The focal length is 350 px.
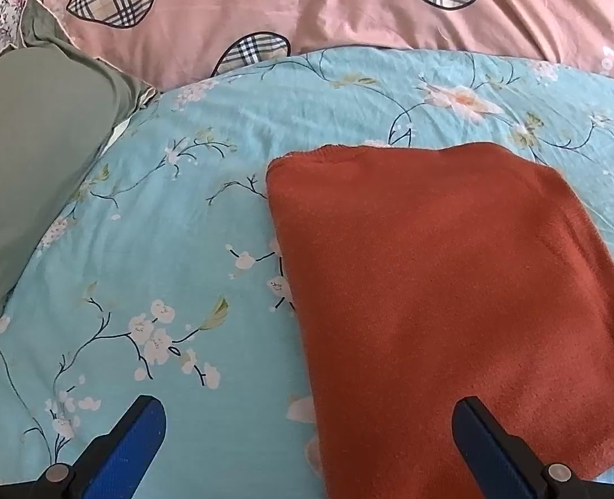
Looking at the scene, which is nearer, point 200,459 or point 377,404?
point 377,404

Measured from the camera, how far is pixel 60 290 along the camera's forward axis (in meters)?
0.291

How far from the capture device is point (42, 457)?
16.7cm

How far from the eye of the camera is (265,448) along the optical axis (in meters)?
0.170

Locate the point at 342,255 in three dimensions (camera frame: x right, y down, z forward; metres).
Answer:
(0.021, 0.004, 0.204)

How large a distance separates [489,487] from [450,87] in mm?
503

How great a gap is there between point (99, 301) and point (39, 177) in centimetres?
22.3

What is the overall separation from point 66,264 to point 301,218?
0.274 metres

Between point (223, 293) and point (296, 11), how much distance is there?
463mm

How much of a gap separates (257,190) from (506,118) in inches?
13.21

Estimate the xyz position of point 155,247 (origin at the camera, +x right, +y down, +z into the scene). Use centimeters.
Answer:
(-14.5, -0.5, 31.0)

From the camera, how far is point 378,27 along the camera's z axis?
47.1 cm

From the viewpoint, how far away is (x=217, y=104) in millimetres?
469

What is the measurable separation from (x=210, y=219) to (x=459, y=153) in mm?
239

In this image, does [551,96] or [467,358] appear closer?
[467,358]

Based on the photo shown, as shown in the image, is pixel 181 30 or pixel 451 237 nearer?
pixel 451 237

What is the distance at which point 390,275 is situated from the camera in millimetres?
190

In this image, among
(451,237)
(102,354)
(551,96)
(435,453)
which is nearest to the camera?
(435,453)

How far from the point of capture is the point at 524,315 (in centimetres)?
16.4

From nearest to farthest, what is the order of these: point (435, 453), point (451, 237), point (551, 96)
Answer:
point (435, 453), point (451, 237), point (551, 96)

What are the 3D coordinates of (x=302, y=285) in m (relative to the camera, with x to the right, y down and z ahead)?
(-0.003, 0.022, 0.205)

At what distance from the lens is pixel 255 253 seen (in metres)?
0.282

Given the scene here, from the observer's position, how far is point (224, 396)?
197 mm
